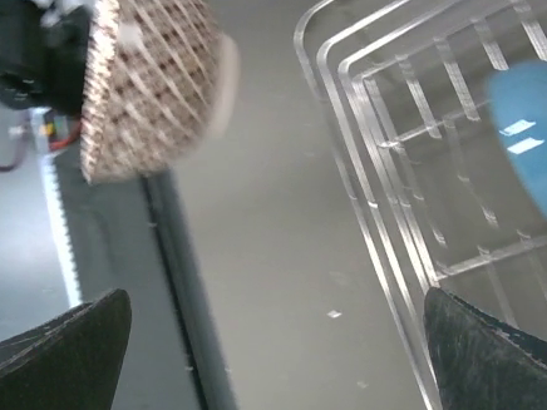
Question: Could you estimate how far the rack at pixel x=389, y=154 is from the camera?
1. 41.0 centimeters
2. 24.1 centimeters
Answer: 1

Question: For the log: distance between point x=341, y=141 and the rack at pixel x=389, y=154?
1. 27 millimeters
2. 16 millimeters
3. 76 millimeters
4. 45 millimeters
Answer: 4

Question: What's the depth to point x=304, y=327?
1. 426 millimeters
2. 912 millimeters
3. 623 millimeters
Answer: 1

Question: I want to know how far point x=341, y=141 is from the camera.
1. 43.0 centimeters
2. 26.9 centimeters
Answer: 1

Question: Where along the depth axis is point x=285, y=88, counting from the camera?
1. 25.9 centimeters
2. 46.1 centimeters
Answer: 2

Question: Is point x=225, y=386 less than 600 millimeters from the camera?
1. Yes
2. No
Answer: 1

